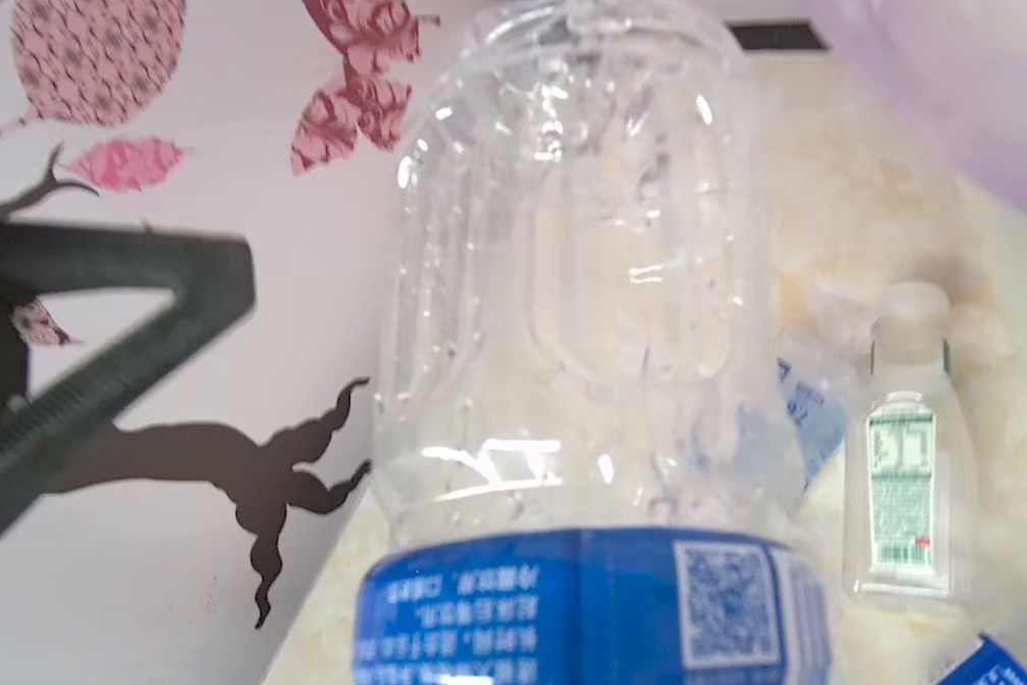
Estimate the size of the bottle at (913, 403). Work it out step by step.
Physical span ≈ 16.5 cm
Opposite edges: (908, 605), (917, 282)
Span in the image = √((917 − 908)² + (605 − 282)²) = 323 px
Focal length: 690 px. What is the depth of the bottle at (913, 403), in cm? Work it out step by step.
Depth = focal length × physical span ÷ span in the image = 690 × 16.5 ÷ 323 = 35.2 cm
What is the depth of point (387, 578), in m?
0.071
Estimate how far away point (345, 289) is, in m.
0.648
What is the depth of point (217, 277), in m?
0.141
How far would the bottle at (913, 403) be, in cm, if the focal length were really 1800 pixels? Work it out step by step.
Depth = focal length × physical span ÷ span in the image = 1800 × 16.5 ÷ 323 = 92.0 cm
